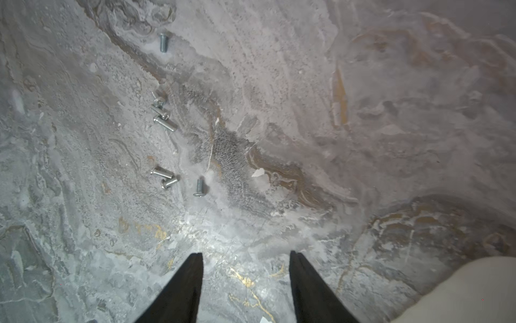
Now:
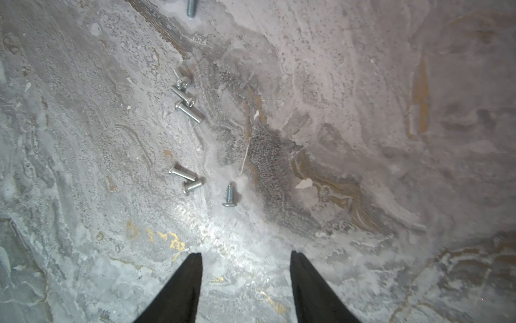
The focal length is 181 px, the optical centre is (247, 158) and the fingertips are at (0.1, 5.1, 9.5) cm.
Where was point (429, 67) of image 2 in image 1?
[342, 73]
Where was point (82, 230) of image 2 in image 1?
[83, 229]
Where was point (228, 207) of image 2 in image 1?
[199, 197]
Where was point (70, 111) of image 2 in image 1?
[74, 131]
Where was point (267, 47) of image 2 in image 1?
[221, 69]
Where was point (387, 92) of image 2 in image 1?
[314, 94]
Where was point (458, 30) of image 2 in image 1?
[360, 44]
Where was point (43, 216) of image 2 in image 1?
[51, 220]
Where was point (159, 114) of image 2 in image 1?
[143, 128]
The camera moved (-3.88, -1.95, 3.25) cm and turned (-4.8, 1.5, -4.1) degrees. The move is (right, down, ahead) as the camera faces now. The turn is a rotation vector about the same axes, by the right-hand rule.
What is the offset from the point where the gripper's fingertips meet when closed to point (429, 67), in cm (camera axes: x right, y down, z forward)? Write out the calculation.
Match in image 1: (342, 73)
Lens distortion: small
Without the rotation = (342, 73) rotated by (4.8, -1.5, 4.1) degrees = (346, 62)
Parallax in x = 346 − 429 = -83 px
Pixels from centre = 346 − 247 = 99 px
Depth = (focal length × move right − pixels from centre × move ahead) / parallax = (181 × (-3.88) − 99 × 3.25) / (-83) = (-702.28 − 321.75) / (-83) = -1024.03 / (-83) = 12.3 cm
Right of the camera ≈ 12.4 cm
Down from the camera ≈ -5.8 cm
From the fingertips = (right, down, depth) − fingertips = (12.4, -5.8, 12.3) − (0.1, 5.1, 9.5) = (12.3, -10.9, 2.8) cm
Between the fingers? no
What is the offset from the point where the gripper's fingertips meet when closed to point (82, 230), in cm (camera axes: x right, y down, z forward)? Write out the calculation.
Match in image 1: (83, 229)
Lens distortion: small
Without the rotation = (83, 229) rotated by (4.8, -1.5, 4.1) degrees = (75, 202)
Parallax in y = 202 − 230 = -28 px
Pixels from centre = 202 − 158 = 44 px
Depth = (focal length × move down − pixels from centre × move ahead) / parallax = (181 × (-1.95) − 44 × 3.25) / (-28) = (-352.95 − 143) / (-28) = -495.95 / (-28) = 17.7 cm
Right of the camera ≈ -16.2 cm
Down from the camera ≈ 6.6 cm
From the fingertips = (right, down, depth) − fingertips = (-16.2, 6.6, 17.7) − (0.1, 5.1, 9.5) = (-16.3, 1.5, 8.2) cm
Between the fingers? no
